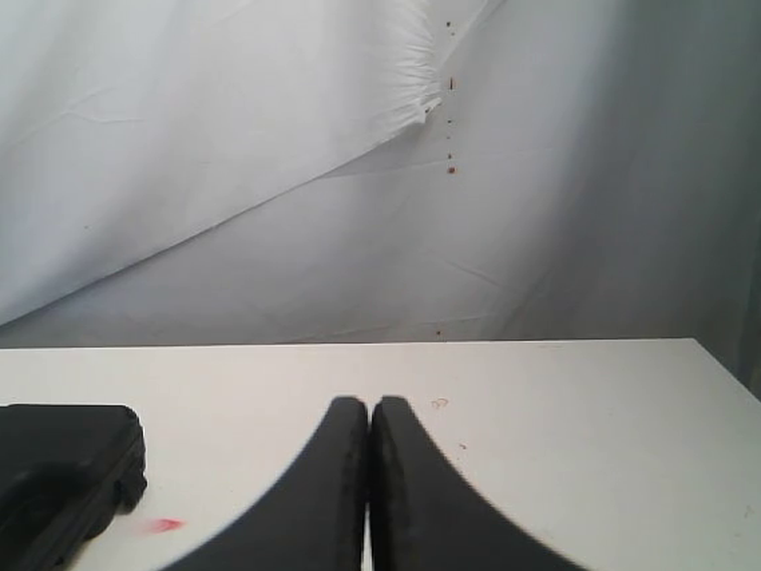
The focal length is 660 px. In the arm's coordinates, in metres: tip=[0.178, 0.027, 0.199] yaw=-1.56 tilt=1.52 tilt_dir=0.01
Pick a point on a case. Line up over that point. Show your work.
Case: pixel (14, 488)
Spot straight below the gripper: below the image
Offset right in the image ≈ -0.218 m
Offset up in the image ≈ 0.236 m
Image right, in the arm's axes = (cos(yaw), sin(yaw)) = (cos(-1.56), sin(-1.56)) = (0.011, -1.000)
Image up, in the arm's axes = (-sin(yaw), cos(yaw)) = (1.000, 0.011)
Move = offset right × image right + offset up × image up = -0.218 × (0.011, -1.000) + 0.236 × (1.000, 0.011) = (0.234, 0.221) m
Target = tip + move = (0.178, 0.027) + (0.234, 0.221) = (0.412, 0.248) m
Length of the move = √(0.234² + 0.221²) = 0.322 m
Already lined up (within 0.02 m)? 0.322 ≥ 0.02, so no
